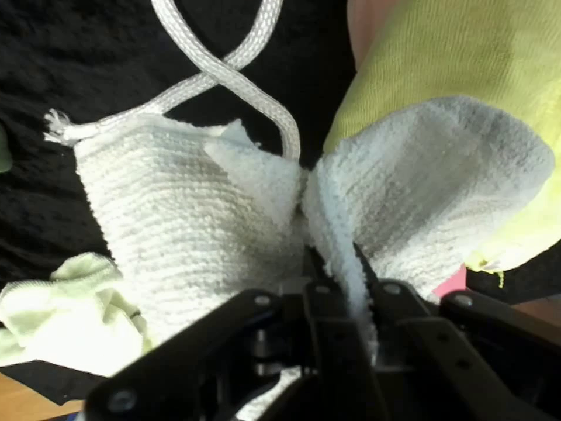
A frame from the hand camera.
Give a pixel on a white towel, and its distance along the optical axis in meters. x=189, y=228, 0.171m
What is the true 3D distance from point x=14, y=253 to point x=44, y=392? 0.239m
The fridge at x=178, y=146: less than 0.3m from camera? not in the image
